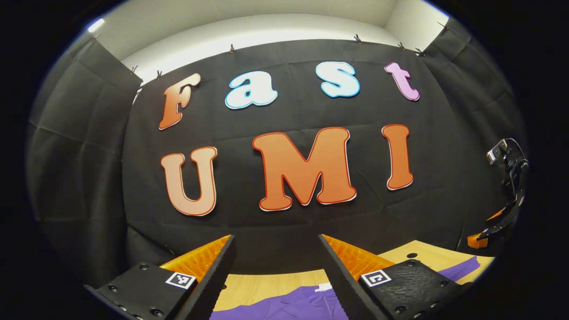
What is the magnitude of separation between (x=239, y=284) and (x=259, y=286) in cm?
10.7

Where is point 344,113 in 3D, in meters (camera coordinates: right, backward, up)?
(0.263, -0.674, 0.229)

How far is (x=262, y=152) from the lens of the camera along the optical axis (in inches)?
25.75

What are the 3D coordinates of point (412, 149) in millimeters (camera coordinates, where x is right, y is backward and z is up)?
(631, -656, 65)

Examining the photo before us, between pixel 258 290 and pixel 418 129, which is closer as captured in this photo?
pixel 258 290

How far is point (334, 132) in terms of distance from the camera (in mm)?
643

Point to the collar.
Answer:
(323, 300)

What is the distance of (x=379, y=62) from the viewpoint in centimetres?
71.6

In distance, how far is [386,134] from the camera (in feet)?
2.179

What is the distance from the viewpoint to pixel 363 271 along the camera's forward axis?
74mm

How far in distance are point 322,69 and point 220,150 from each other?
656 millimetres

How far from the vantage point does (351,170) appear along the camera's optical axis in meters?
0.647

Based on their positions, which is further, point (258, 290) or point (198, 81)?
point (198, 81)

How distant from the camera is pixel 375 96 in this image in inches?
27.04

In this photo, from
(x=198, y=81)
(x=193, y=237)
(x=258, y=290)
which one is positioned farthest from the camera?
(x=198, y=81)

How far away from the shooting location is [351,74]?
705mm

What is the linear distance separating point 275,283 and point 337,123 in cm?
85.3

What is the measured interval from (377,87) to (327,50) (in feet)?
1.187
